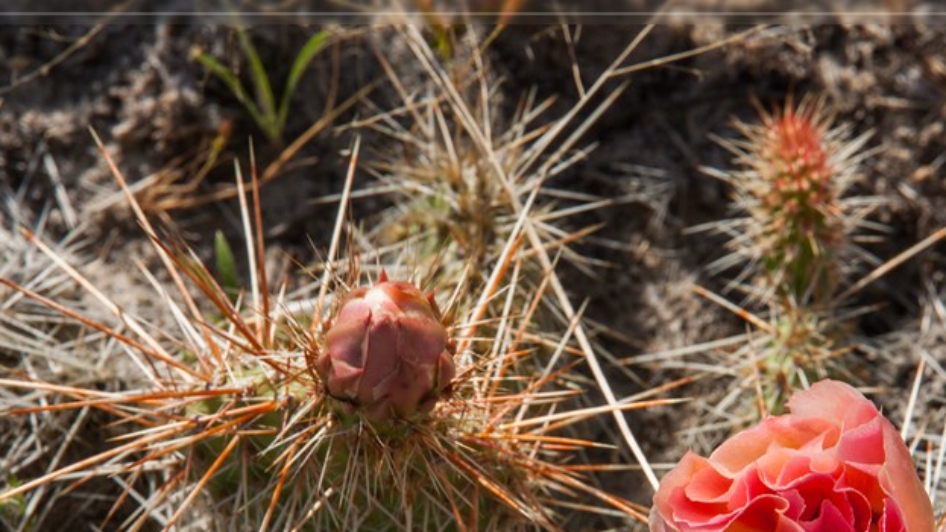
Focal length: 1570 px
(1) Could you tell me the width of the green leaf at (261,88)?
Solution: roughly 0.3 cm
